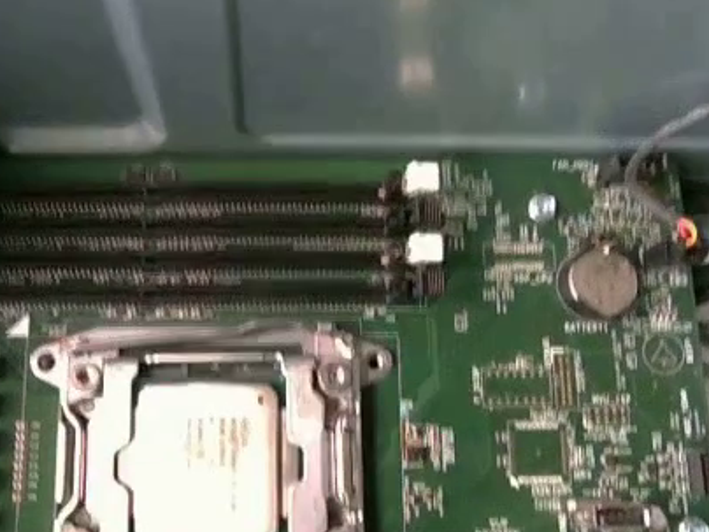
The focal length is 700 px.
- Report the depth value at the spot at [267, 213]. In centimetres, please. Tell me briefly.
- 20.6 cm.
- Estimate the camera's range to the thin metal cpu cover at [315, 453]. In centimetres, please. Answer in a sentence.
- Its depth is about 18.6 cm.
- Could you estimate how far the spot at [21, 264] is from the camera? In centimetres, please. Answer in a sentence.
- It's roughly 19.4 cm from the lens.
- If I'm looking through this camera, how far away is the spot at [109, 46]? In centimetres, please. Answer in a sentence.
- It's about 16.1 cm away.
